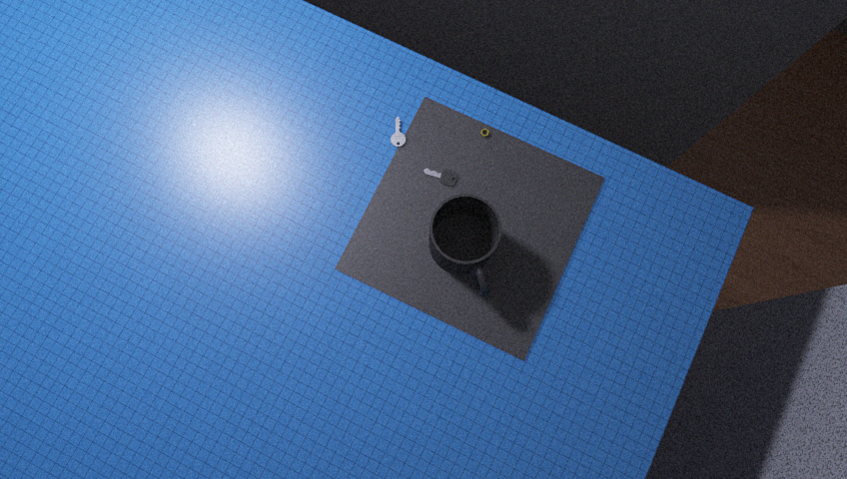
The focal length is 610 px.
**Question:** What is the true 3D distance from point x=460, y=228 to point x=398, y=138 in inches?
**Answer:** 6

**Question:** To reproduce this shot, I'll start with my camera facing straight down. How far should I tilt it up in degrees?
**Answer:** 12

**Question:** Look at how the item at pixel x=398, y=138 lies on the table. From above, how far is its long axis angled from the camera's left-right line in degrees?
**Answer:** 80

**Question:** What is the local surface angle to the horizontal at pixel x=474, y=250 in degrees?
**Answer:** 0

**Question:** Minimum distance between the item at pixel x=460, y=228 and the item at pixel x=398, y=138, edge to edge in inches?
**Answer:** 4

